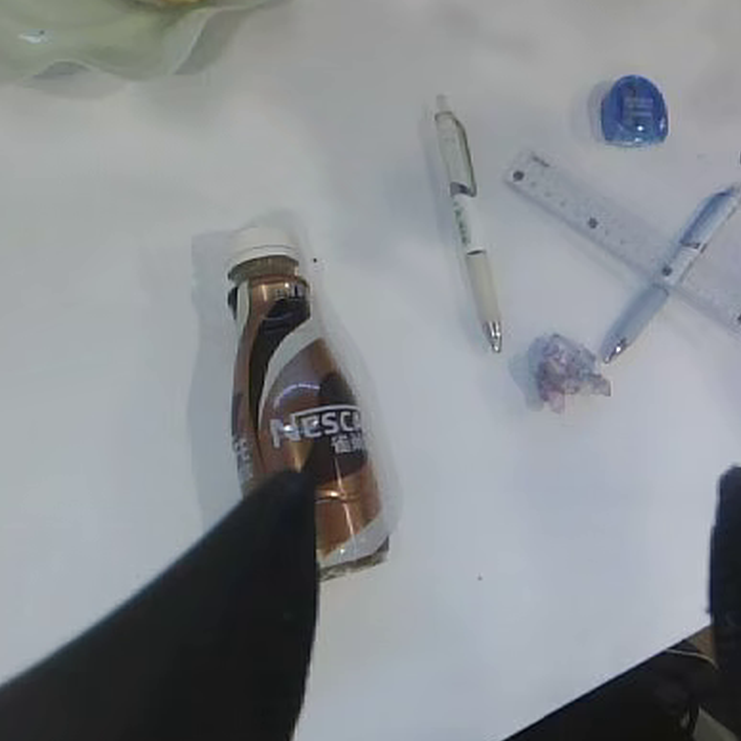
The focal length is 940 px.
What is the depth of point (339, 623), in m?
0.440
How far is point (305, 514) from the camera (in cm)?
11.0
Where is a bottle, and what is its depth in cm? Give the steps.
Pixel: (299, 424)
Opposite edges: (251, 228), (331, 575)
Span in the image = √((331 - 251)² + (575 - 228)²) = 356 px
Real span ≈ 16.5 cm
Depth = focal length · real span / span in the image = 940 · 16.5 / 356 = 43.6 cm
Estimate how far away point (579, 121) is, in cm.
55.7
